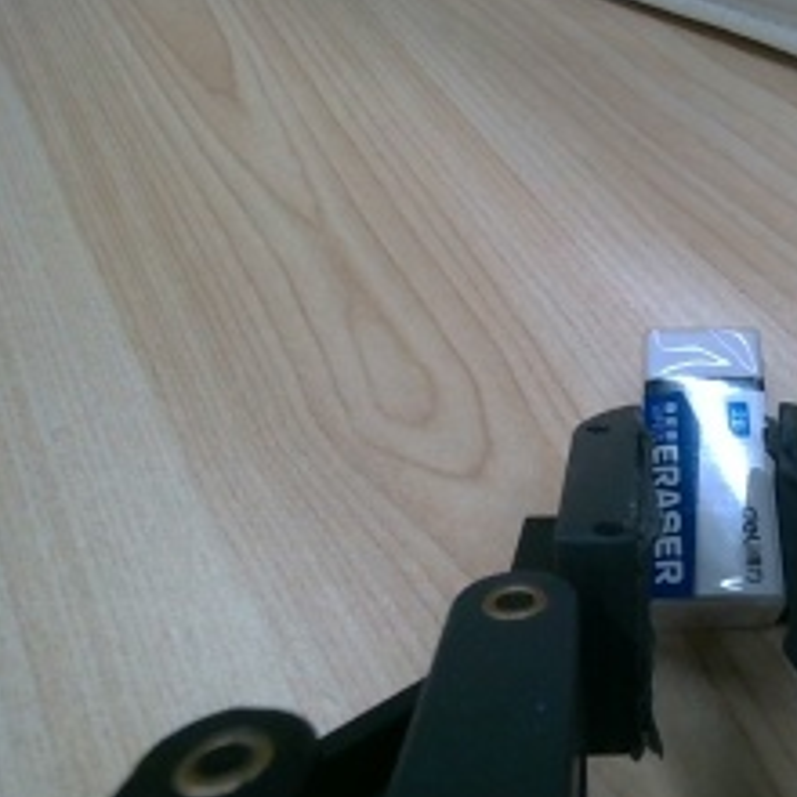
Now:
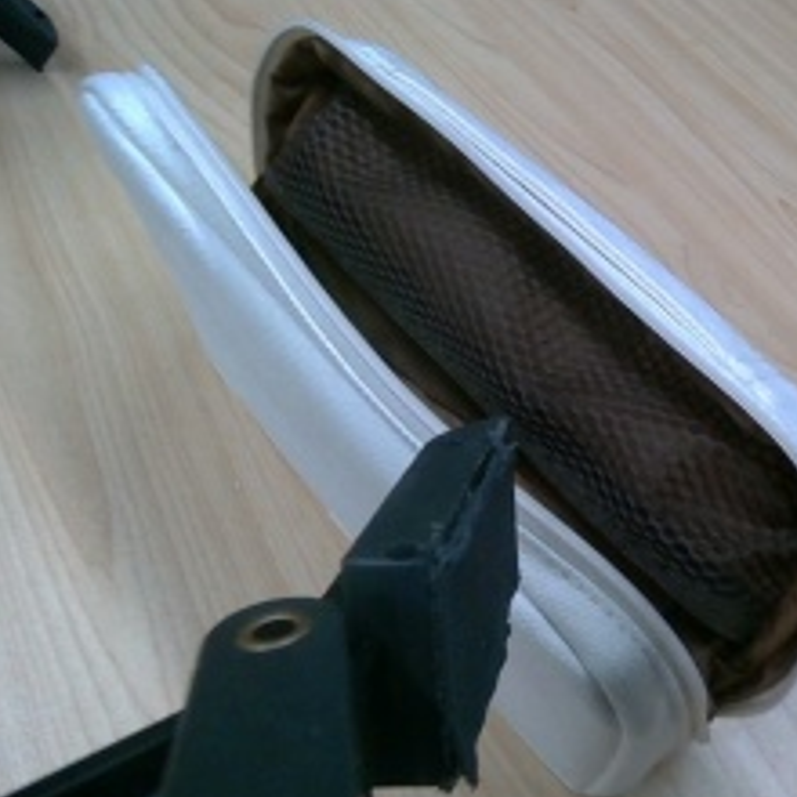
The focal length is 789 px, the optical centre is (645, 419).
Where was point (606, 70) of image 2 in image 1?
out of view
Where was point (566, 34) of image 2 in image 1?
out of view
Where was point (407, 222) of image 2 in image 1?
out of view
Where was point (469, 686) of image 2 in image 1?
on the gripper
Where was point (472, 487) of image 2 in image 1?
on the gripper
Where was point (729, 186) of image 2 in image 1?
out of view
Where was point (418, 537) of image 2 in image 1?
on the gripper
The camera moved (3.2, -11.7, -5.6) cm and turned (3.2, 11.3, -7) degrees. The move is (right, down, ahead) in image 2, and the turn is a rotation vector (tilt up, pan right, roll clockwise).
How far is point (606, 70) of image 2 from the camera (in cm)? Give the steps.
In image 1: out of view, so can't triangulate
Estimated depth ≈ 39.9 cm
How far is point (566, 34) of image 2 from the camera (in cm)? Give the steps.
In image 1: out of view, so can't triangulate
Estimated depth ≈ 41.1 cm
